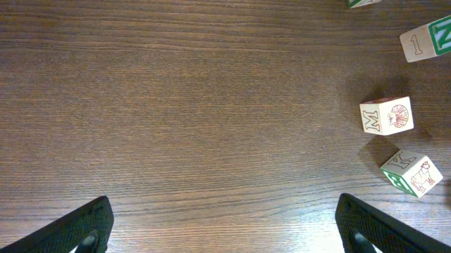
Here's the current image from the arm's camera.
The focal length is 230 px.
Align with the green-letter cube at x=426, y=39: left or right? Right
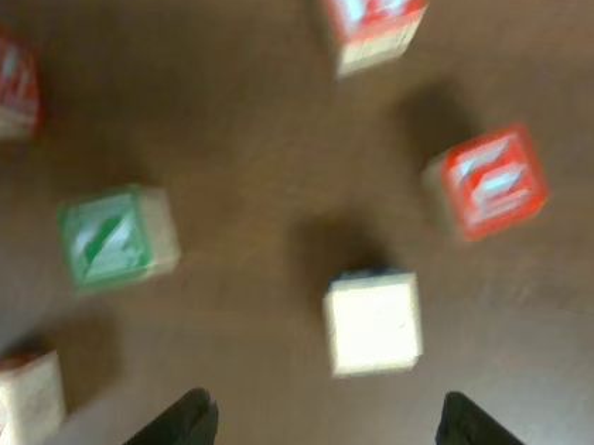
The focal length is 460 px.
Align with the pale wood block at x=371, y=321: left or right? Right
